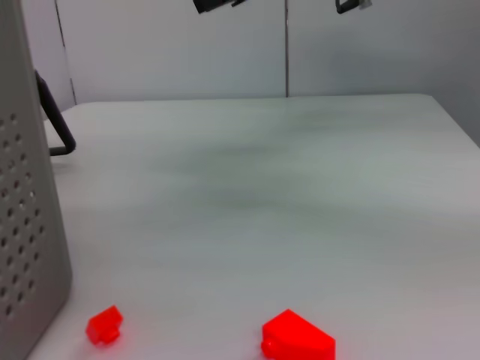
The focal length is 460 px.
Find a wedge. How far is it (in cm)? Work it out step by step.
Pixel: (297, 338)
Edge pixels: (262, 334), (328, 334)
Apparent span = 328 - 262 = 66 px
Physical span ≈ 3.2 cm
Depth = focal length · physical span / apparent span = 460 · 3.2 / 66 = 22.3 cm
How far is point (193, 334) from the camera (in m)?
0.25
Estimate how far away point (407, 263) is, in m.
0.30
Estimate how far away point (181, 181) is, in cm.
45.2
